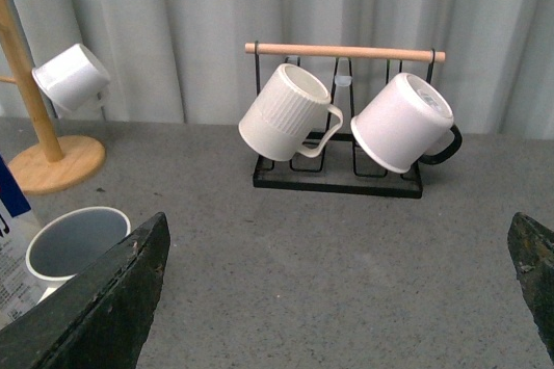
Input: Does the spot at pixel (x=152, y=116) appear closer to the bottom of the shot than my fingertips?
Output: No.
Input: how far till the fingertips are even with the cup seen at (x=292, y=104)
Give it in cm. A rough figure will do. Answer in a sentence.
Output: Only counting the approach direction, the cup seen at (x=292, y=104) is forward of the fingertip plane by 35 cm.
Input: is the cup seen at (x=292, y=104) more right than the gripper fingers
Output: No
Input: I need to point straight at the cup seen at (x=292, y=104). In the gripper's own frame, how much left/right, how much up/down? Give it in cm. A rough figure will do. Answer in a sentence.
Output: The in-plane displacement from the gripper axis to the cup seen at (x=292, y=104) amounts to 1 cm to the left and 14 cm down.
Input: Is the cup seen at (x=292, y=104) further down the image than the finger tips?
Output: No.
